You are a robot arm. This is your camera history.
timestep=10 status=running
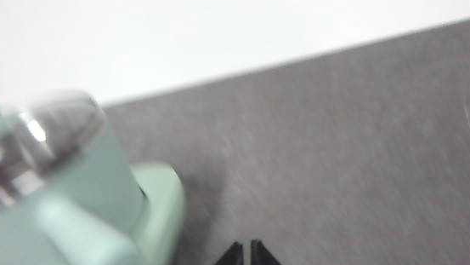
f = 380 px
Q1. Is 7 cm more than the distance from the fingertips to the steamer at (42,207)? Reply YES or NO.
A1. NO

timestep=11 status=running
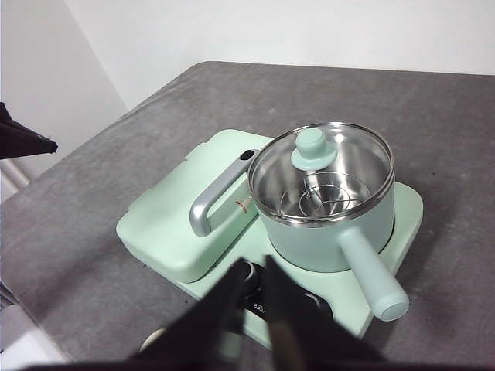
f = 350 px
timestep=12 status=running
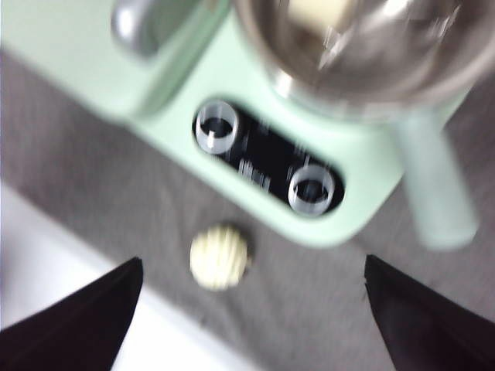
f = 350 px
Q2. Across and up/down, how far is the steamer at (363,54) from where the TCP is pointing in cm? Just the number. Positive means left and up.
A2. (-6.8, +6.9)

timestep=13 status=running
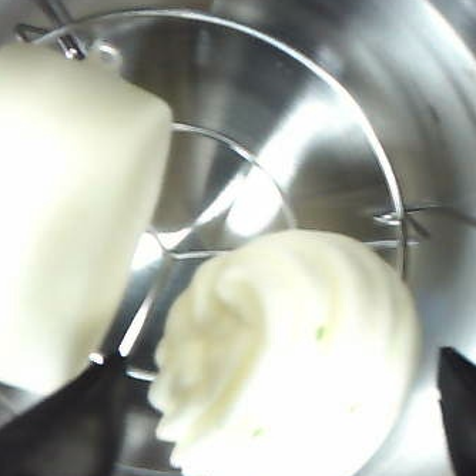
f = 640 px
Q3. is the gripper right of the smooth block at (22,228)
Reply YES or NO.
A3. YES

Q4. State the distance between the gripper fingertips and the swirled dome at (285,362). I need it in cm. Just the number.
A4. 0.9

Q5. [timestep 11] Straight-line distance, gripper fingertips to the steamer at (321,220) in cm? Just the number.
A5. 21.7

